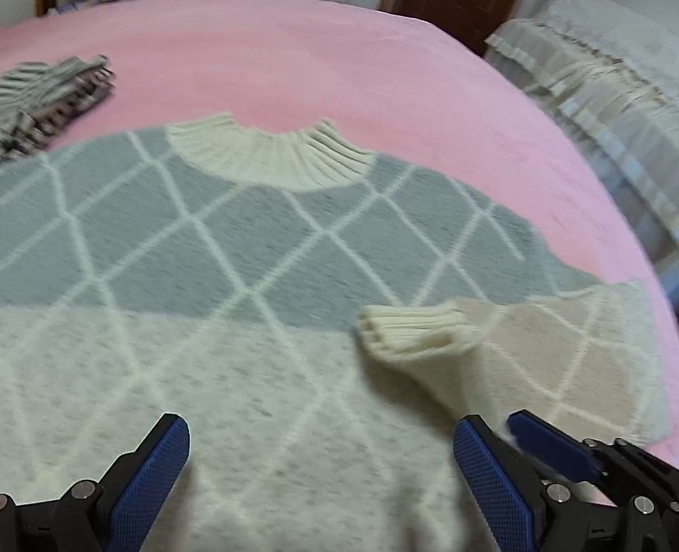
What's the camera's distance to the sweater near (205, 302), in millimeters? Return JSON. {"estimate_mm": 171}
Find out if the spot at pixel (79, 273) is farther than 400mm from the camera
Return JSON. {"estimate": false}
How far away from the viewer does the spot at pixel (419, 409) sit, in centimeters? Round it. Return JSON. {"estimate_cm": 17}
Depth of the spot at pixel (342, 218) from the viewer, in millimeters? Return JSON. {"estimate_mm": 235}
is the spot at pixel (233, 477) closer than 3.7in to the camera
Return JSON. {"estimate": false}
